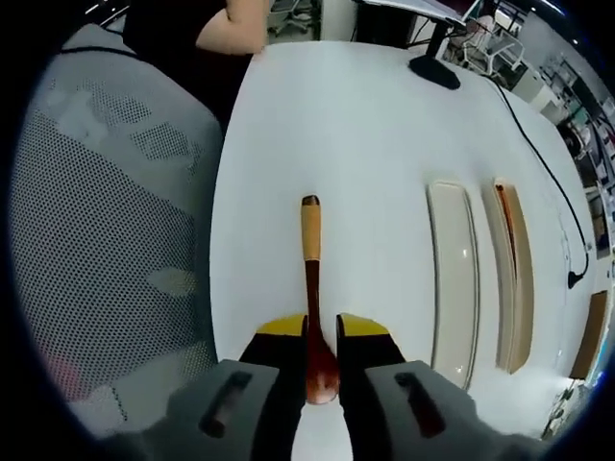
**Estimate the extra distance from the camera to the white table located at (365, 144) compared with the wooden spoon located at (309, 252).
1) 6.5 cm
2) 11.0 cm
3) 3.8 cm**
3

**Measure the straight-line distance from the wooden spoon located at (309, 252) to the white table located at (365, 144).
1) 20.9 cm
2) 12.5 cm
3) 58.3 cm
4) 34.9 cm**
2

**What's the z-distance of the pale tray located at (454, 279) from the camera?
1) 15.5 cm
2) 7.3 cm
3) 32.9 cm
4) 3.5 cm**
1

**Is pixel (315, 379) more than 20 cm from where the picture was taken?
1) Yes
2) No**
2

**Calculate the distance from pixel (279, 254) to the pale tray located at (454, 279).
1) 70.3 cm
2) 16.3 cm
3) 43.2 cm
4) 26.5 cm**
2

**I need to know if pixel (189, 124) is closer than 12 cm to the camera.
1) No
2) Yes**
1

